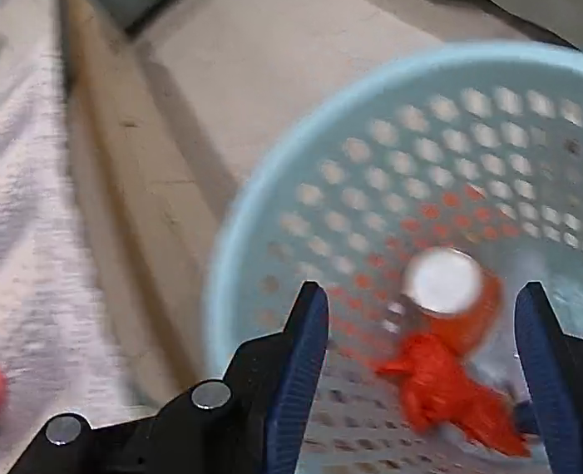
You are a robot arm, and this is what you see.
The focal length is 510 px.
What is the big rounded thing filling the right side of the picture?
A light blue basket with holes
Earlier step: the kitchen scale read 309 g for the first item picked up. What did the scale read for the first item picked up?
309 g
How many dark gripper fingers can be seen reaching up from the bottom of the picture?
Two gripper fingers can be seen.
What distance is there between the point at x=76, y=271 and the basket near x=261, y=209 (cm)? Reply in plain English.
The actual distance between the point at x=76, y=271 and the basket near x=261, y=209 is close to 11.3 cm.
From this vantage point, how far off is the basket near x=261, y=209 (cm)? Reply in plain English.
From the lens, the basket near x=261, y=209 is about 29.9 cm away.
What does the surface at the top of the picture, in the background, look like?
It looks like a plain beige or light brown floor.
